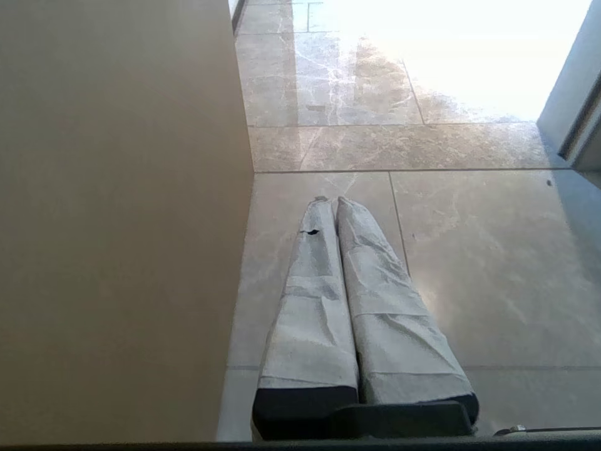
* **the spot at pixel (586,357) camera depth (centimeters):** 80
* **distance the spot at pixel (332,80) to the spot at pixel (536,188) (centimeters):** 86
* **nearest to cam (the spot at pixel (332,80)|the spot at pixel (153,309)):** spot at pixel (153,309)
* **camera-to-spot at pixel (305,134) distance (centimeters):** 137
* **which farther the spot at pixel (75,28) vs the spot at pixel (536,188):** spot at pixel (536,188)
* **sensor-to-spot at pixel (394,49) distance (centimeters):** 180
